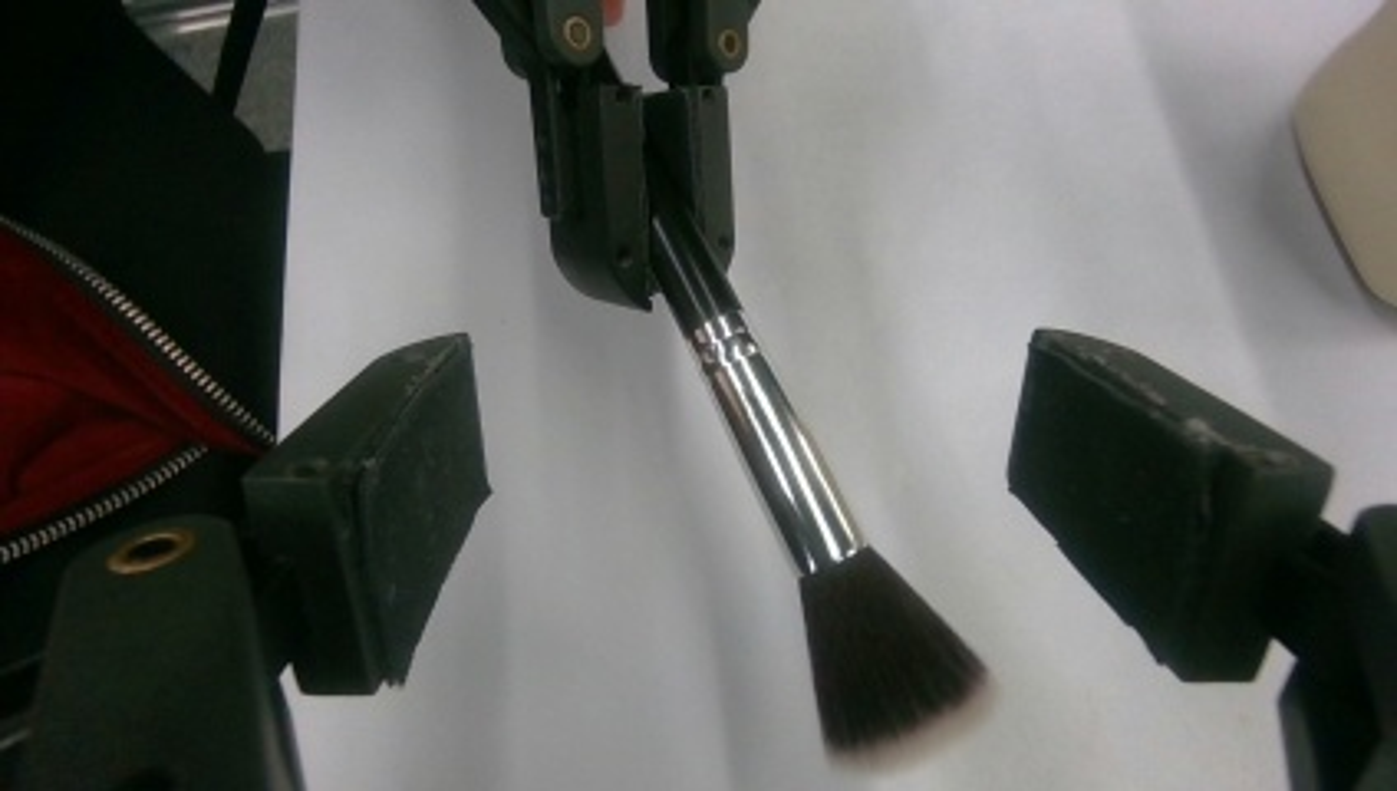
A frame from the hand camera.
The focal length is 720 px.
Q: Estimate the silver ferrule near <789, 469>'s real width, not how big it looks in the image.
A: Around 0.4 inches across.
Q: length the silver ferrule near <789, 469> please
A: 1.8 inches end to end.
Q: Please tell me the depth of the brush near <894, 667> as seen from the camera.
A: Roughly 4.2 inches.
